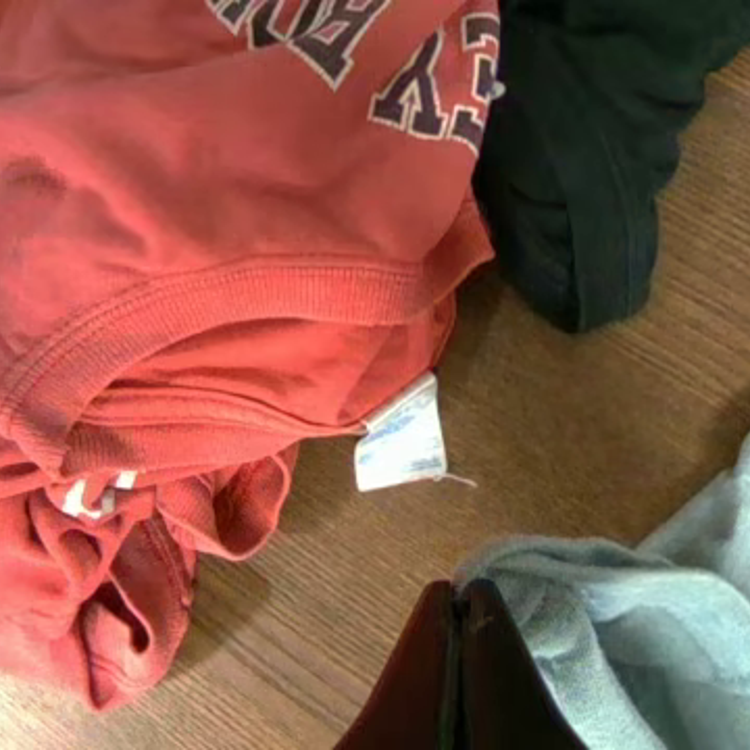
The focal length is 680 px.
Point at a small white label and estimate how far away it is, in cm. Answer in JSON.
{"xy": [401, 436], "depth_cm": 23.4}
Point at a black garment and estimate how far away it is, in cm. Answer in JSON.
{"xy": [603, 144], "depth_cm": 21.6}
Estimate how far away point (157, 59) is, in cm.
18.3
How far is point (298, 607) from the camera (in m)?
0.238
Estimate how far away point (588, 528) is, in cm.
23.0
